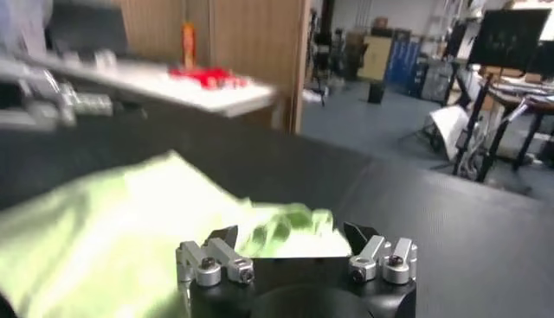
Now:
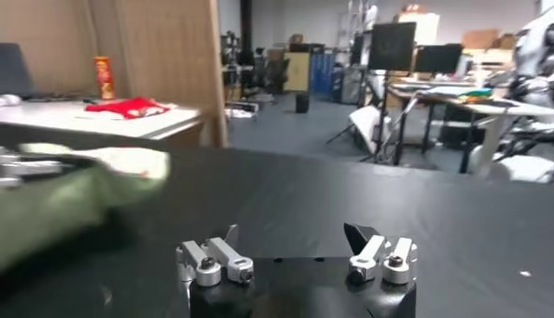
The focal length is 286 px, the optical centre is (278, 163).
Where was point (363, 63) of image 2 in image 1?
[462, 56]
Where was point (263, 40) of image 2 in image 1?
[344, 21]
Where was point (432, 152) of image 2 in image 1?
[527, 171]
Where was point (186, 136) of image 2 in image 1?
[258, 113]
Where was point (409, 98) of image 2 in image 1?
[516, 104]
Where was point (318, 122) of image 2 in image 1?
[390, 115]
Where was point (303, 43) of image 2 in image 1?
[387, 28]
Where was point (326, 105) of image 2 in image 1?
[403, 99]
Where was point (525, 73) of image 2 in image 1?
out of view
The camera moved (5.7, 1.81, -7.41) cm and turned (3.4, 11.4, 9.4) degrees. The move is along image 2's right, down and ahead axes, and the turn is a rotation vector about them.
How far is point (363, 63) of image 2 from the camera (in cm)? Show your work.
Same point in image 1: (462, 56)
Lens distortion: small
With the camera's turn undone = (462, 56) rotated by (-3.4, -11.4, -9.4) degrees = (371, 63)
Shift in x = 371 - 363 = 8 px, too small to triangulate
Depth ≈ 287.6 cm
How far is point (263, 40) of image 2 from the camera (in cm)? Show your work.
Same point in image 1: (344, 21)
Lens distortion: small
With the camera's turn undone = (344, 21) rotated by (-3.4, -11.4, -9.4) degrees = (264, 40)
Shift in x = 264 - 263 = 1 px, too small to triangulate
Depth ≈ 722.5 cm
